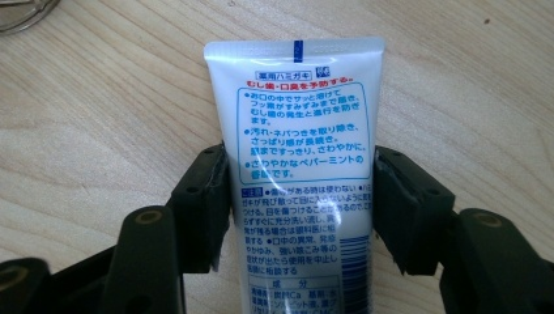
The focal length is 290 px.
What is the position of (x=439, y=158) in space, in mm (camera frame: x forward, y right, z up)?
(109, 63, -1)

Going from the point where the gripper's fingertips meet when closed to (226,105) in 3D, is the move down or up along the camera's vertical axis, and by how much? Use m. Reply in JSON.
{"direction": "up", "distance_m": 0.021}

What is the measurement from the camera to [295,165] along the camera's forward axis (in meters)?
0.077

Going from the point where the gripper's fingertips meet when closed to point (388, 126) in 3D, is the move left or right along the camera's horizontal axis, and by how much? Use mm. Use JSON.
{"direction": "right", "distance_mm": 34}

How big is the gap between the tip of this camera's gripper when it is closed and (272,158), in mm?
37

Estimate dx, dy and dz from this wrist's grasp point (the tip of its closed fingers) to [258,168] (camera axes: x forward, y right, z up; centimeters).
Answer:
(-3.5, -1.4, 0.3)

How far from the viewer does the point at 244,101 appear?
8.0 cm

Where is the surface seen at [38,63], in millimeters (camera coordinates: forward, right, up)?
(107, -90, 35)

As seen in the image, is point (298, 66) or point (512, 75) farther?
point (512, 75)

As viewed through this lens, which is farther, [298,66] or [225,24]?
[225,24]

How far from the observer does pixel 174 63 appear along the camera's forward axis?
4.20 inches

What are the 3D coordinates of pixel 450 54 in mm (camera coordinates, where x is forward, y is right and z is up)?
(107, 66, 39)

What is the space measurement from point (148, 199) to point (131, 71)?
4.9 cm

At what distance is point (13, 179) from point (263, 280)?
0.343 feet

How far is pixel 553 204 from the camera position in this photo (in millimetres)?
110

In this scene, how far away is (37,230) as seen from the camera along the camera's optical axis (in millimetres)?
110

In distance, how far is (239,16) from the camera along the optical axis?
10.6cm

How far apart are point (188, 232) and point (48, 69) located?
91mm

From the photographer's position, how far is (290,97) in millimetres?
79

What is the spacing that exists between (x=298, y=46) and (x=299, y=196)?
4.3 centimetres

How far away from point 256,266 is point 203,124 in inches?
2.18

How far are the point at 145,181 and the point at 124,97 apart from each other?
0.033 m

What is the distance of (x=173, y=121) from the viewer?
0.108m

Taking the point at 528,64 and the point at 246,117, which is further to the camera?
the point at 528,64

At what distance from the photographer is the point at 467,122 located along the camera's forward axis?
10.8 cm
